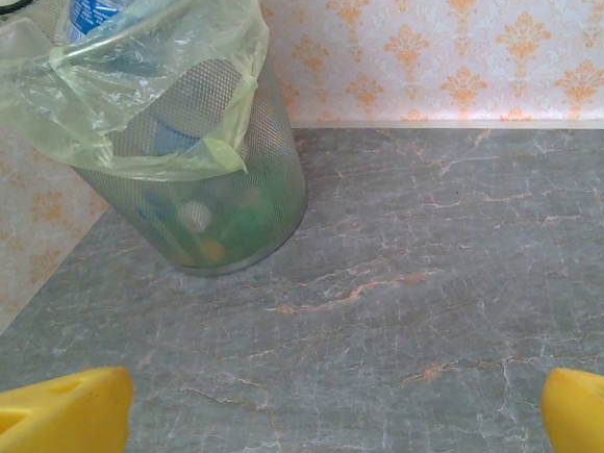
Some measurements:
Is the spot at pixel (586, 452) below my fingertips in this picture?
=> Yes.
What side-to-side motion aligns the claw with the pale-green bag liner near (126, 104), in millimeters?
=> 147 millimeters to the left or so.
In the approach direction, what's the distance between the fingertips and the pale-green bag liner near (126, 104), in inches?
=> I'd say 8.8 inches.
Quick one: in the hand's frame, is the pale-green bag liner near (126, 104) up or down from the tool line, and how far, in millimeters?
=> Go 31 millimeters up.
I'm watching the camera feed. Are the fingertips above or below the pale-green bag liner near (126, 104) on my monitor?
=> The fingertips appear below the pale-green bag liner near (126, 104) in the image.
